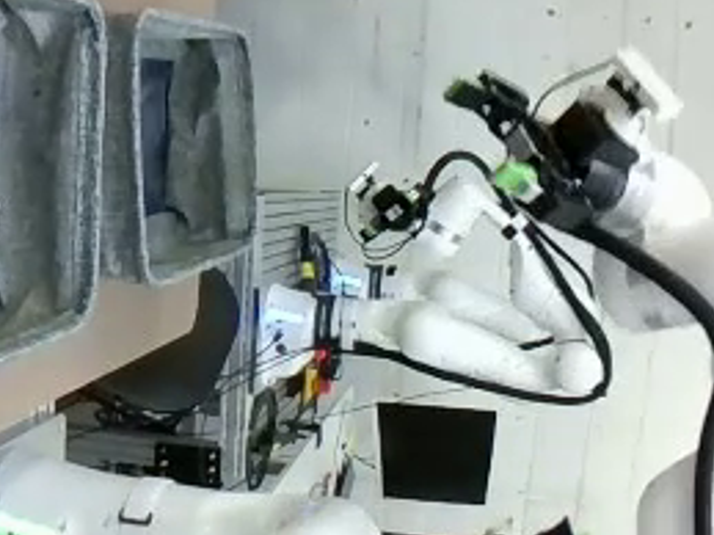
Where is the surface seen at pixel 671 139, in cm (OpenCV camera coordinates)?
(117.4, -47.2, 358.1)

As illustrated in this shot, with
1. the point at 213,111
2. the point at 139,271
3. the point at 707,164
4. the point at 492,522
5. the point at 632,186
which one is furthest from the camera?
the point at 492,522

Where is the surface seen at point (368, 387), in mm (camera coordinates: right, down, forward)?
(42, 400, 3343)

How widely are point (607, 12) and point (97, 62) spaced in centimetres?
324.5

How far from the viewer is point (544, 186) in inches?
32.83

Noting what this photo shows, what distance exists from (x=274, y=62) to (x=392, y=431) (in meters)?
1.583

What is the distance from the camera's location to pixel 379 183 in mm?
1982

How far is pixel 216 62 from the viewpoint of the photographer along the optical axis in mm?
962

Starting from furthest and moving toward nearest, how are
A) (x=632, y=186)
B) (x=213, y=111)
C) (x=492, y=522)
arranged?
(x=492, y=522) → (x=213, y=111) → (x=632, y=186)

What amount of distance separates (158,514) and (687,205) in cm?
58.3

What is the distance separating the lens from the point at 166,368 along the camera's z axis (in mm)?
1670

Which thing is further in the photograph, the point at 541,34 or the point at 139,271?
the point at 541,34

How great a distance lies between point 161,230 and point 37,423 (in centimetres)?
26.7

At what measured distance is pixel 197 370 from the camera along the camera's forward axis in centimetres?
175.6

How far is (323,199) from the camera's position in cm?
281.8

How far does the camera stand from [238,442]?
81.20 inches

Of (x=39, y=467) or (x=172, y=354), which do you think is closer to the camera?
(x=39, y=467)

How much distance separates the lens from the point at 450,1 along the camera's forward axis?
3.703 meters

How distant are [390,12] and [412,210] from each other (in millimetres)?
1983

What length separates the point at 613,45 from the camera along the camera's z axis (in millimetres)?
3591

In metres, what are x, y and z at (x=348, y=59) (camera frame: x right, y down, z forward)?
(-0.020, -0.802, 3.815)

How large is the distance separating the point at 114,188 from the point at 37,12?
161 mm
